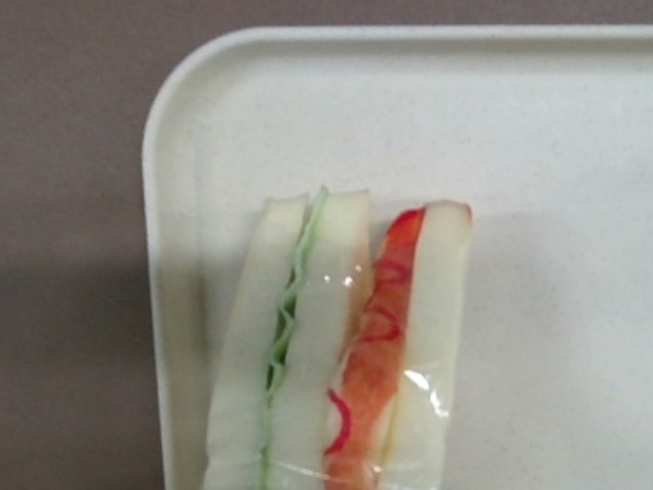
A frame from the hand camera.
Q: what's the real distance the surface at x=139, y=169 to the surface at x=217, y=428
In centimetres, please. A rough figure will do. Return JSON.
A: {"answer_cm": 10}
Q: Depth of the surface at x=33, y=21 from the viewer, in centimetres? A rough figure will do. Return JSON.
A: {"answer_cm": 20}
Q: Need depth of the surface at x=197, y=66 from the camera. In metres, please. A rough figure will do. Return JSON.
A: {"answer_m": 0.19}
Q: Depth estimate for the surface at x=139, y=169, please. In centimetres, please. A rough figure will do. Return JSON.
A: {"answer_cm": 20}
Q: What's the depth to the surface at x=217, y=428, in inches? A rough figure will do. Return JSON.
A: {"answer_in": 5}
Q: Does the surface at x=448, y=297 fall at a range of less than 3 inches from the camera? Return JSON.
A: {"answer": false}
